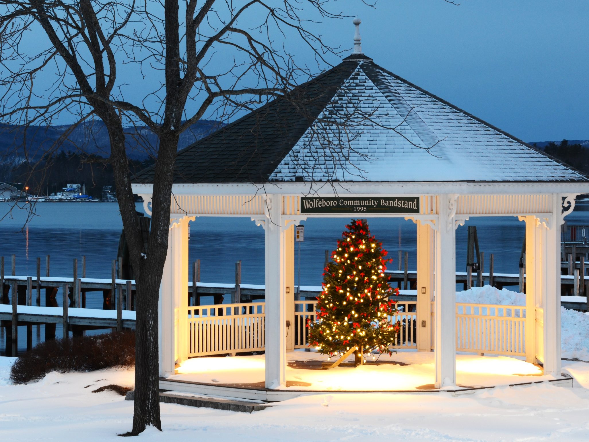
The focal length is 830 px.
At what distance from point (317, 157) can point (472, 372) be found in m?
4.14

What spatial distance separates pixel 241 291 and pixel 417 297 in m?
16.3

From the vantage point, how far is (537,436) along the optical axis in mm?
8604

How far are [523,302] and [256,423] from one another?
16.2 m

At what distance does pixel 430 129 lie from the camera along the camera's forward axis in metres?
12.0

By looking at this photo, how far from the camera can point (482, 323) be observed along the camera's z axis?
1364 cm

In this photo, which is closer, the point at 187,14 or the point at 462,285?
the point at 187,14

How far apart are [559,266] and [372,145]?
3.13 meters

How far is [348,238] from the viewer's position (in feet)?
42.2

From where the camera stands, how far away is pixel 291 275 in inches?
556

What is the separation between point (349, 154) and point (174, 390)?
4150 mm

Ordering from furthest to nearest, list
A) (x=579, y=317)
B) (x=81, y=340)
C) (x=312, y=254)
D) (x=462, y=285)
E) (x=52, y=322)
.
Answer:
(x=312, y=254)
(x=462, y=285)
(x=52, y=322)
(x=579, y=317)
(x=81, y=340)

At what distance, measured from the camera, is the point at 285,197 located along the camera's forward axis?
11.3 meters

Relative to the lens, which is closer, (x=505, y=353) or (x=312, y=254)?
(x=505, y=353)

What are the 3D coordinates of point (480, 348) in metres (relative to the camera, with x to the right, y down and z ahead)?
(3.04, 2.07, 13.59)

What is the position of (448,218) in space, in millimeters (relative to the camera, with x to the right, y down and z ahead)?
(2076, -37, 11217)

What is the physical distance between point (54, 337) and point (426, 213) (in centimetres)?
1955

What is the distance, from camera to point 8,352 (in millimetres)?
26334

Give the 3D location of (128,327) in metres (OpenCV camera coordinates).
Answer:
(-4.42, 2.83, 22.25)

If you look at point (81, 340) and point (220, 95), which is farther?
point (81, 340)

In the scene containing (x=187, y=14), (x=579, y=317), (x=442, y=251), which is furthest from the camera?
(x=579, y=317)

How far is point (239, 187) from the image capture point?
11.3 m

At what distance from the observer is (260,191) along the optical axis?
11210 millimetres
